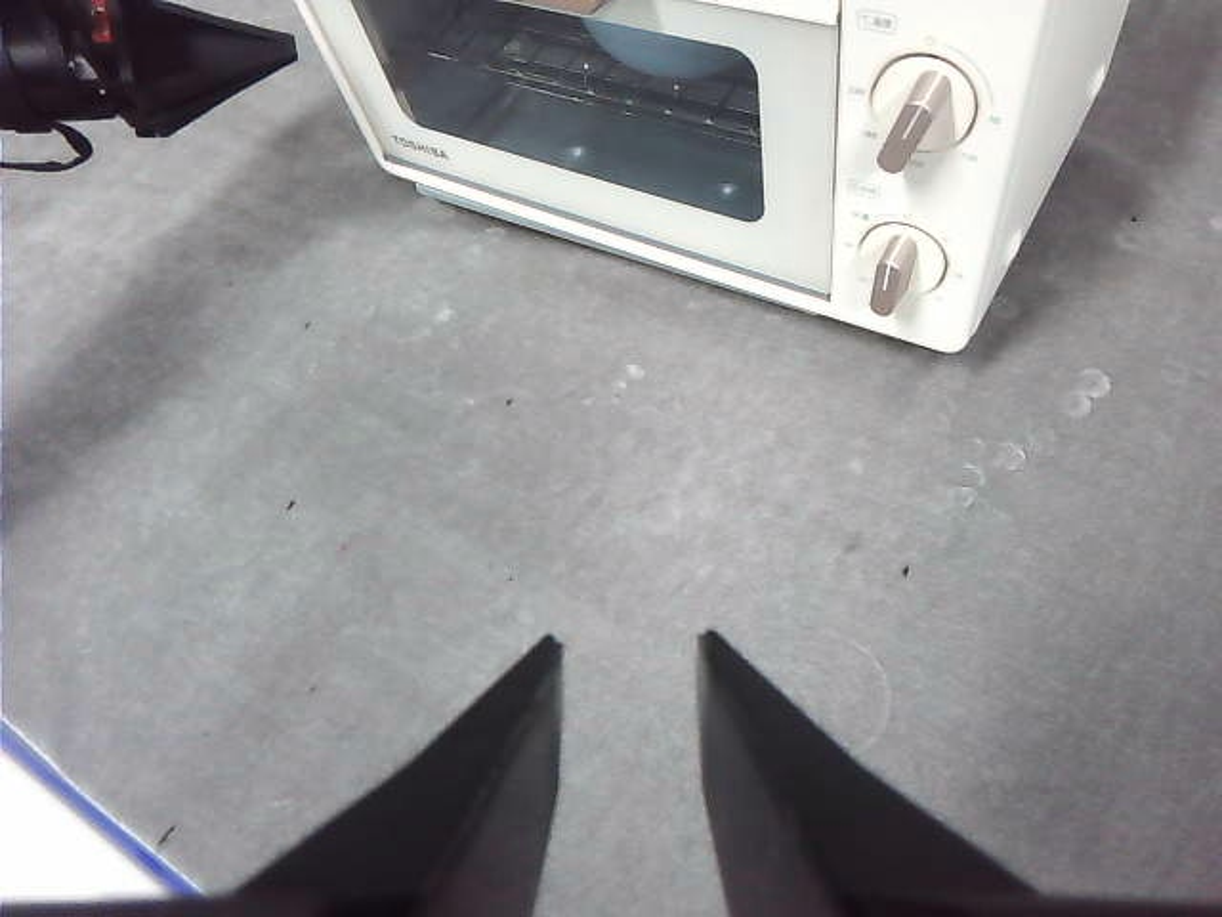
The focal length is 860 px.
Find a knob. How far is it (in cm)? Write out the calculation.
Position in the image: (923, 96)
Edge pixels: (879, 117), (978, 106)
Size in the image = sqrt((978 - 879)**2 + (117 - 106)**2) = 100 px
Actual size ~ 3.3 cm
Depth = focal length * actual size / size in the image = 860 * 3.3 / 100 = 28.4 cm
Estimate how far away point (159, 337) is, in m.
0.523
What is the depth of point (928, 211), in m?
0.332
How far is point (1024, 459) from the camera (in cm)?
38.8
